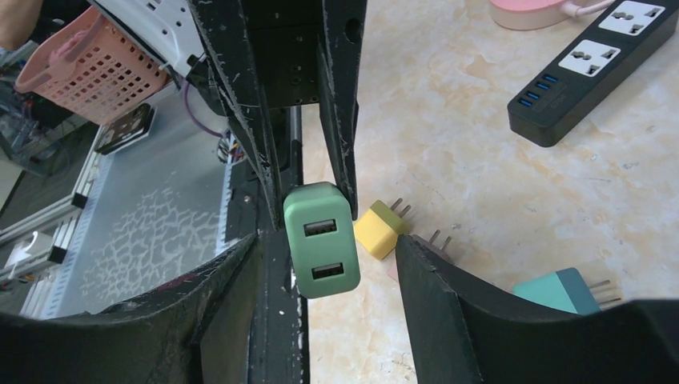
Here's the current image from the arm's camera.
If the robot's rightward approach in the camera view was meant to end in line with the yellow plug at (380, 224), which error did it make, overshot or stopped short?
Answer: stopped short
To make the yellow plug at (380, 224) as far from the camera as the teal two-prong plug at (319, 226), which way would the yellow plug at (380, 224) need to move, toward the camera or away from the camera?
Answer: toward the camera
